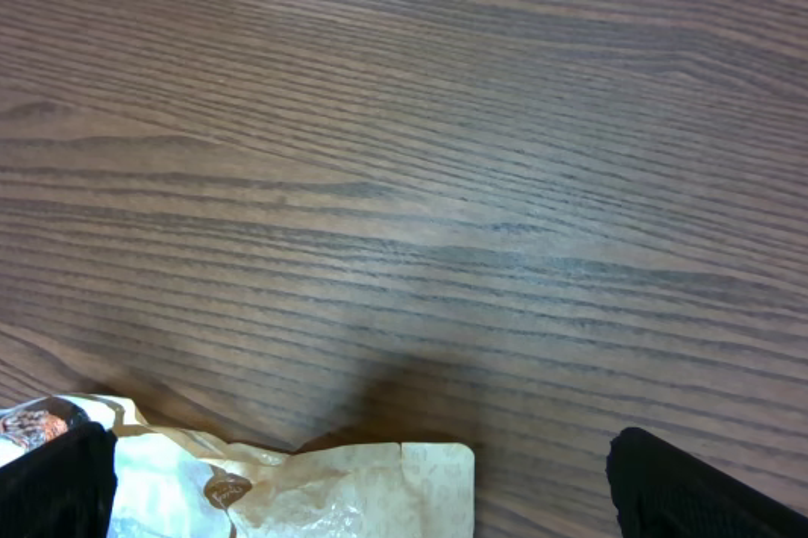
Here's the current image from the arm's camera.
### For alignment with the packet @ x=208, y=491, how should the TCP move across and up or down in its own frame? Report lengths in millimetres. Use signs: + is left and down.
[71, 100]

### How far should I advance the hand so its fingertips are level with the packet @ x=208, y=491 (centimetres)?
7.7

